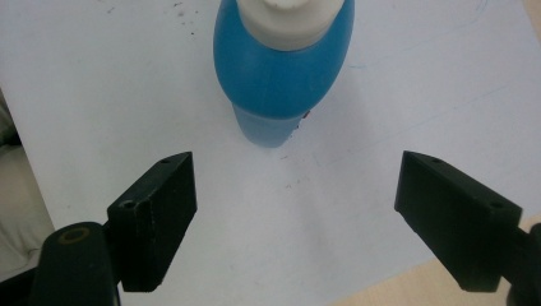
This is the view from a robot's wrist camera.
Along the viewing direction, how far away is pixel (306, 22) (centimetres)? Just the number.
Answer:
8.0
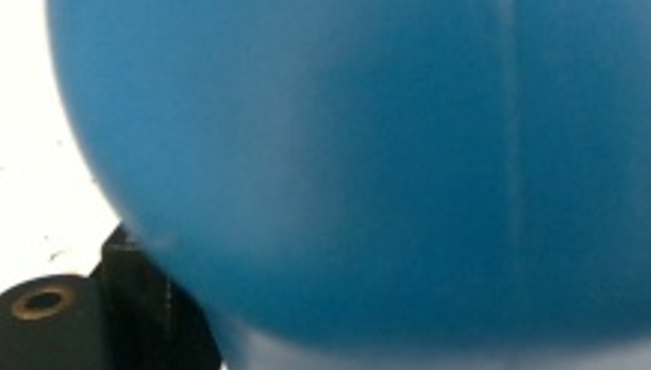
Along the viewing direction, how far away is pixel (34, 231) (centimetres)? Just the number.
Answer:
23.2
